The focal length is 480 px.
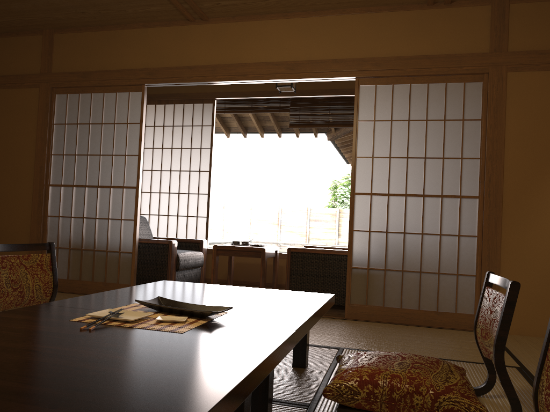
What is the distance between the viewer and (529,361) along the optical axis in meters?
2.72

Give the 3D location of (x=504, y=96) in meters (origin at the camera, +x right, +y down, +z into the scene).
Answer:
(1.70, -0.88, 3.53)

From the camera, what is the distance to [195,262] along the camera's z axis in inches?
197

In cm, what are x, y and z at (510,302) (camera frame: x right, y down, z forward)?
(81, 30, 164)

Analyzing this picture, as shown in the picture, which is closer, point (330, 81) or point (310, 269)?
point (310, 269)

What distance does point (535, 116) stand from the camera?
3.49 metres

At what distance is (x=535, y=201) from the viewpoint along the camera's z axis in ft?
11.4

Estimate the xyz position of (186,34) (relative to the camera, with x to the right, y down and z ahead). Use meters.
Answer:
(-0.79, -1.61, 4.22)

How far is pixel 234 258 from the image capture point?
5.79m

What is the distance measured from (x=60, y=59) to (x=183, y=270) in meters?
2.36

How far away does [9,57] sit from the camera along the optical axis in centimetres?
470

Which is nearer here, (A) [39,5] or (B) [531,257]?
(B) [531,257]

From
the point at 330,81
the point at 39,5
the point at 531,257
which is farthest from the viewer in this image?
the point at 330,81

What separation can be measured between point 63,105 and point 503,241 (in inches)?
288

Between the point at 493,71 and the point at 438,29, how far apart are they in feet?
1.74

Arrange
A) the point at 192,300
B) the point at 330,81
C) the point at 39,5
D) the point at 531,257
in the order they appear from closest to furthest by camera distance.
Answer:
the point at 192,300 → the point at 531,257 → the point at 39,5 → the point at 330,81

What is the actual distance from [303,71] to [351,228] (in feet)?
4.44

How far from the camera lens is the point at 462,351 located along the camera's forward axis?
2.89 metres

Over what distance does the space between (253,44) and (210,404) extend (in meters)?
3.67

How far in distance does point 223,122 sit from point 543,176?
4.97 m

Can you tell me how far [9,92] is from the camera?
15.4ft

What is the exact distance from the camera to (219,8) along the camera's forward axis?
3.98m

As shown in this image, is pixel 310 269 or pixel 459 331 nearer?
pixel 459 331
